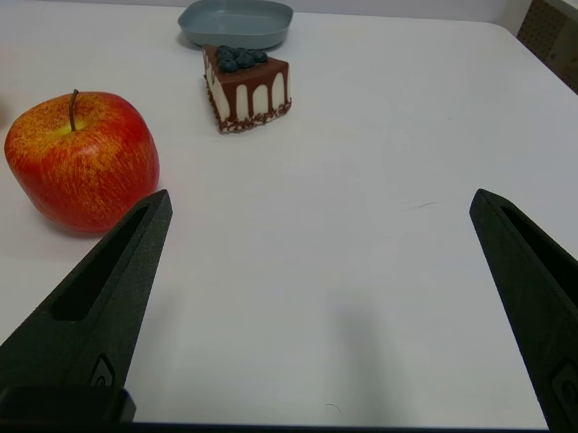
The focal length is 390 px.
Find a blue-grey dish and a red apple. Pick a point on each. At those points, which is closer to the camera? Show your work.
Blue-grey dish: at (236, 23), depth ≈ 50.9 cm
Red apple: at (80, 152), depth ≈ 19.8 cm
Depths: 19.8 < 50.9
Closer: red apple
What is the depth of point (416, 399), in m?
0.18
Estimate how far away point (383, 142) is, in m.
0.33
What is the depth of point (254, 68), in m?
0.32
